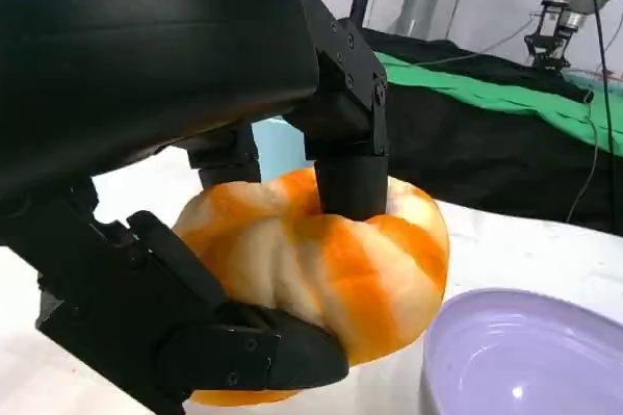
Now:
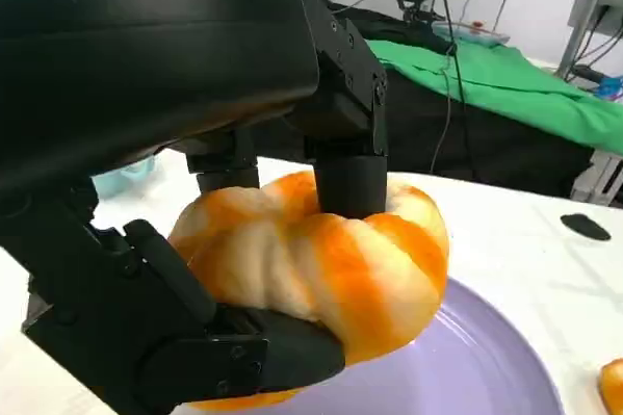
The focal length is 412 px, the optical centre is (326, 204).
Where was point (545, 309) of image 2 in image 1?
out of view
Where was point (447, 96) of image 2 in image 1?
[594, 145]
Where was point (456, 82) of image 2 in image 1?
[605, 132]
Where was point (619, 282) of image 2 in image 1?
out of view
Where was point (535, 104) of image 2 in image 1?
out of view
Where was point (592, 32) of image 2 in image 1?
out of view
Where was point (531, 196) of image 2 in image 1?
out of view
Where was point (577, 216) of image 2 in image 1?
out of view
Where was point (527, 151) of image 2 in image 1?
out of view
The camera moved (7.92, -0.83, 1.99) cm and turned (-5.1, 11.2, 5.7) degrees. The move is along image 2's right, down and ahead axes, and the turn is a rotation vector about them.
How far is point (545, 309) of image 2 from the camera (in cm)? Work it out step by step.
In image 1: out of view, so can't triangulate
Depth ≈ 34.0 cm
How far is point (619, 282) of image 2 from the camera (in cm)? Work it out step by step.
In image 1: out of view, so can't triangulate
Depth ≈ 40.4 cm
